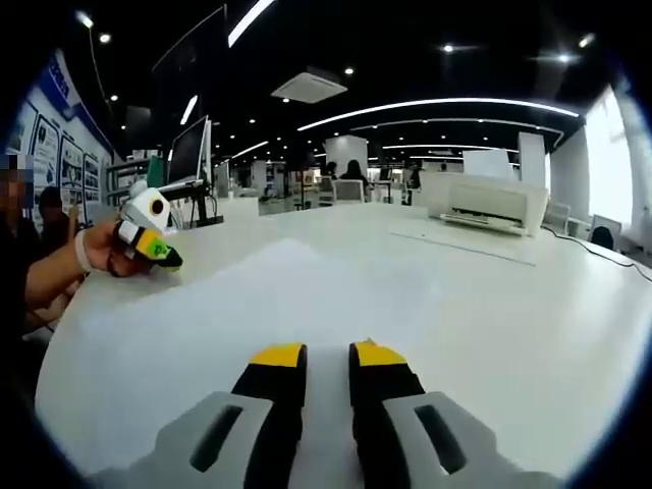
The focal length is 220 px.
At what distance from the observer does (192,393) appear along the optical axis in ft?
0.259

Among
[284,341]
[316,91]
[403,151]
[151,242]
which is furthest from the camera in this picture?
[403,151]

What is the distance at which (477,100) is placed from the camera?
237.1 cm

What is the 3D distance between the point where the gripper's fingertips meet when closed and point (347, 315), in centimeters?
3.6

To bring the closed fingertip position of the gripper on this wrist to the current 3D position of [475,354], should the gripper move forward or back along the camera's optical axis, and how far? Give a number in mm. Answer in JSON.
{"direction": "back", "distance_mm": 24}

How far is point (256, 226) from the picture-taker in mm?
531

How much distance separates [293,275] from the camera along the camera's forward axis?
0.240 metres

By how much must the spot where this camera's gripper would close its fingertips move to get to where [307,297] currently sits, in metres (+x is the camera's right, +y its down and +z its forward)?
(-0.029, -0.010, 0.063)

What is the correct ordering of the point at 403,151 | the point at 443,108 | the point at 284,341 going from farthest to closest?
the point at 403,151 > the point at 443,108 > the point at 284,341

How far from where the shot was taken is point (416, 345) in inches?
4.82

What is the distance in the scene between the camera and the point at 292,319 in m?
0.158

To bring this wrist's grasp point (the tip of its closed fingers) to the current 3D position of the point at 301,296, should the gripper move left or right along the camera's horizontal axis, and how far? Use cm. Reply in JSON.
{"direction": "left", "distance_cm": 3.5}

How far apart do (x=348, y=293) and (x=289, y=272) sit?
8.2 centimetres

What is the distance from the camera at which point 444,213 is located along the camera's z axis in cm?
62.9

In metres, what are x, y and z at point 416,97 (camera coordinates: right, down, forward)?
(1.713, -2.886, 3.133)

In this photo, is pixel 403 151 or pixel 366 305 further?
pixel 403 151

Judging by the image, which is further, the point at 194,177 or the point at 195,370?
the point at 194,177

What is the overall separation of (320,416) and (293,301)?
4.53 inches

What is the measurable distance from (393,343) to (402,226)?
0.422 metres

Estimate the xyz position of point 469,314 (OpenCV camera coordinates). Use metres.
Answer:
(0.120, 0.056, 0.148)

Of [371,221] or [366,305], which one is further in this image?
[371,221]

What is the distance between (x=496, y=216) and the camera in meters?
0.513

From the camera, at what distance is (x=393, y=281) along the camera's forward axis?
21.9cm

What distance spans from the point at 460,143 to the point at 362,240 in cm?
631.3

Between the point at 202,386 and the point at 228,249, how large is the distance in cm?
28.7

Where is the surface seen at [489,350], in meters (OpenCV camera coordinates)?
(0.110, 0.070, 0.102)

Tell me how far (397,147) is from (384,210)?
536.1 cm
